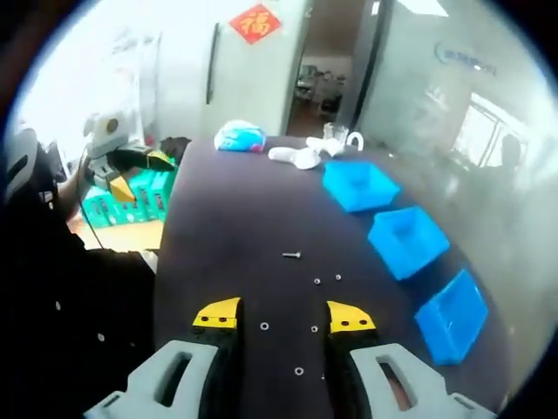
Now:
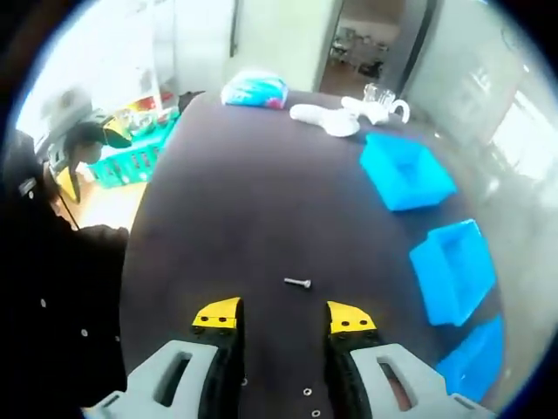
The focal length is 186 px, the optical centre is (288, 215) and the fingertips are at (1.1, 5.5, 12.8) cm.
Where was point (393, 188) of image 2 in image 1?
[348, 196]
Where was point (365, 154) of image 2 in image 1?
[326, 177]
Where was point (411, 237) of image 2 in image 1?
[366, 227]
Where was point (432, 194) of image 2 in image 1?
[381, 196]
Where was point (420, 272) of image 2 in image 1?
[378, 247]
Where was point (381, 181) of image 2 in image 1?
[339, 193]
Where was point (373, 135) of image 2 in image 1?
[330, 163]
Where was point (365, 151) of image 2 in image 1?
[325, 175]
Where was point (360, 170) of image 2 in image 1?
[323, 190]
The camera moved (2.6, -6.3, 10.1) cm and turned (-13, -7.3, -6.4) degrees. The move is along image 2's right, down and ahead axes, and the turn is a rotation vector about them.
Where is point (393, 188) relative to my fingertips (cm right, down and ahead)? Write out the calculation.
In image 1: (348, 196)
Lens distortion: too large to triangulate
Depth: about 22.9 cm
Right of the camera: about 14.8 cm
Down from the camera: about -3.9 cm
From the fingertips = (right, down, depth) - fingertips = (14.8, -3.9, 22.9) - (1.1, 5.5, 12.8) = (13.7, -9.4, 10.1) cm
Between the fingers? no
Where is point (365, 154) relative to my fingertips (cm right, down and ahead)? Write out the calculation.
In image 1: (326, 177)
Lens distortion: too large to triangulate
Depth: about 27.4 cm
Right of the camera: about 12.7 cm
Down from the camera: about -10.0 cm
From the fingertips = (right, down, depth) - fingertips = (12.7, -10.0, 27.4) - (1.1, 5.5, 12.8) = (11.6, -15.5, 14.6) cm
Between the fingers? no
